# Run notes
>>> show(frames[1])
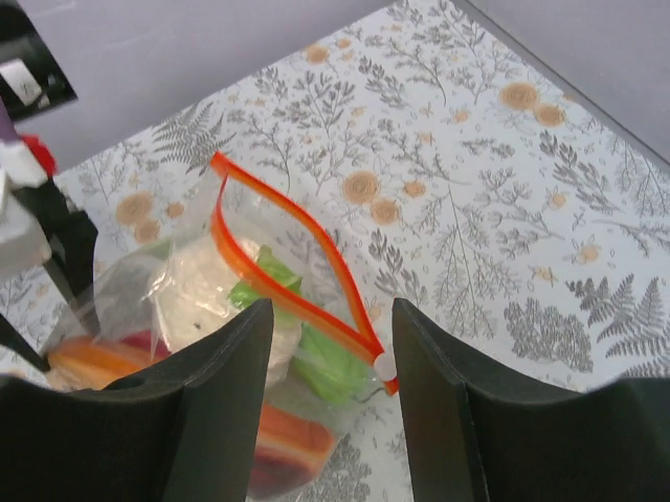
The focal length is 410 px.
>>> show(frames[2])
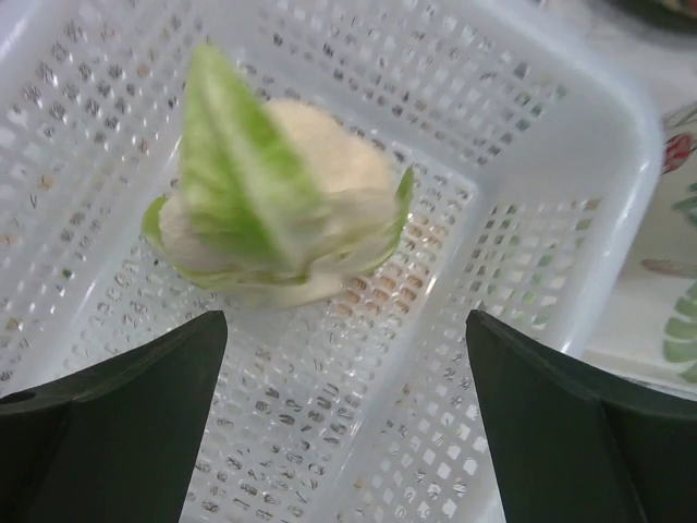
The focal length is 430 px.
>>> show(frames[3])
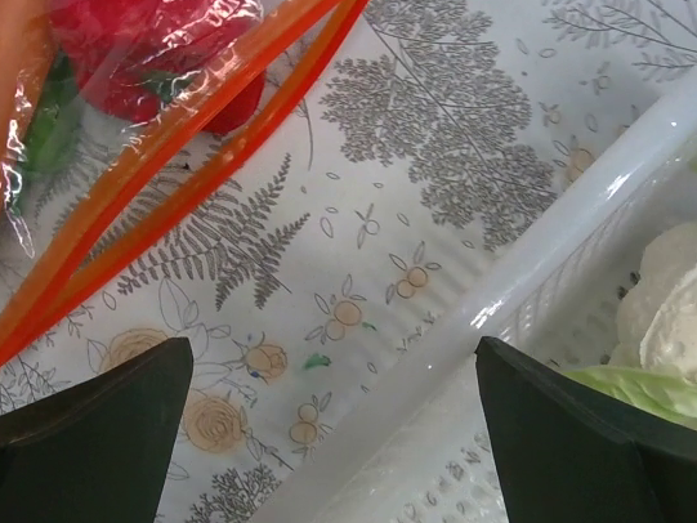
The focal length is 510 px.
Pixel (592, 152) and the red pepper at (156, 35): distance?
Roughly 19.5cm.
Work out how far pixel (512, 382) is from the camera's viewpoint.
Roughly 11.8cm.
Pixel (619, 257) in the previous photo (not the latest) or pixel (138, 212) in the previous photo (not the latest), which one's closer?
Pixel (619, 257) in the previous photo (not the latest).
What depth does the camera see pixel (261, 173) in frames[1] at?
Roughly 46.5cm.
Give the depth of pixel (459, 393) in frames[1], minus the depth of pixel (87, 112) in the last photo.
-15.7cm.
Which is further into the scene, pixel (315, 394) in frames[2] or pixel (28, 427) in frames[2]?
Pixel (315, 394) in frames[2].
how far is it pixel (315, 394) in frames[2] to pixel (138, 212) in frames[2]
Roughly 15.6cm.
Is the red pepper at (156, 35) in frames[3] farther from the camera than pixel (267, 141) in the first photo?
No.
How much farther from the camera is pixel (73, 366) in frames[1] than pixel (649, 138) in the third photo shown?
11.7cm.
